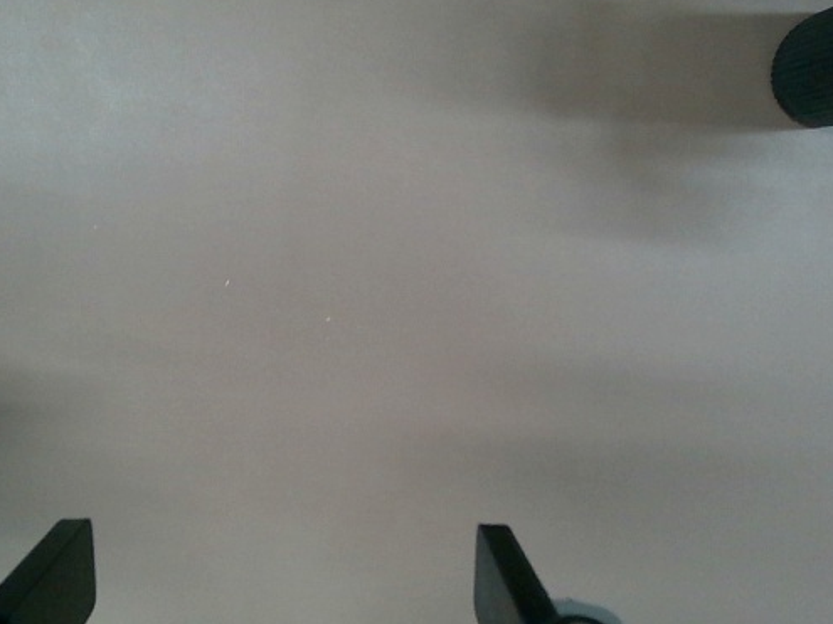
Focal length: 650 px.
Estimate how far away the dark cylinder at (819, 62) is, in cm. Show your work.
Real size ≈ 8.9 cm
Endpoints: (819, 12), (819, 126)
Size in pixels = 126 - 12 = 114 px
Depth = focal length * real size / size in pixels = 650 * 8.9 / 114 = 50.7 cm
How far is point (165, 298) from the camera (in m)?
0.605
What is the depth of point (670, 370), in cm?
60.3
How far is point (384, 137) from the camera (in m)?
0.575
